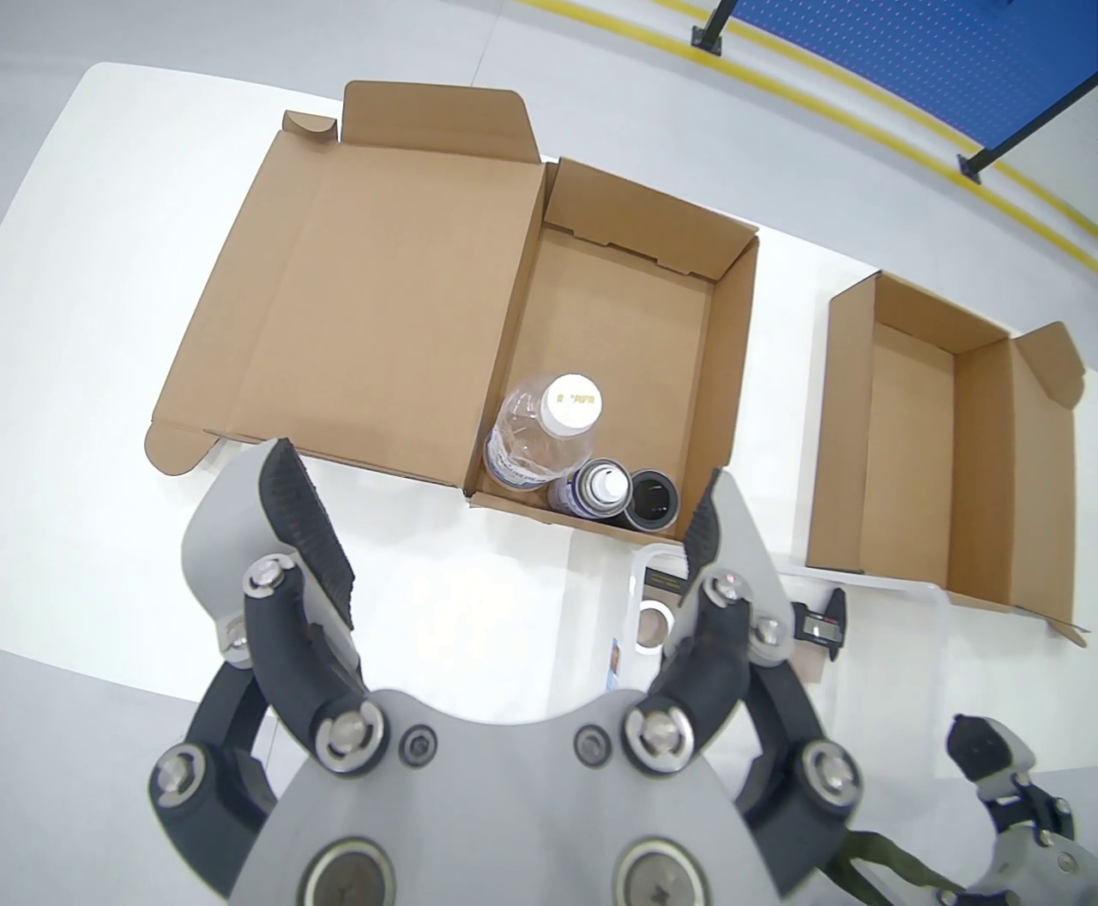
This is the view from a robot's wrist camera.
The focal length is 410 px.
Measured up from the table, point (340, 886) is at 33.4 cm.
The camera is 38.6 cm above the table.
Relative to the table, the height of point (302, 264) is 2.7 cm.
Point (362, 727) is 32.2 cm above the table.
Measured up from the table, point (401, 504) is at 0.0 cm.
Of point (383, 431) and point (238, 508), point (383, 431) is lower.
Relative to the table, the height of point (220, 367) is 2.4 cm.
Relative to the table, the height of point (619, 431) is 0.0 cm.
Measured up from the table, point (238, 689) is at 29.3 cm.
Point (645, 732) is 32.9 cm above the table.
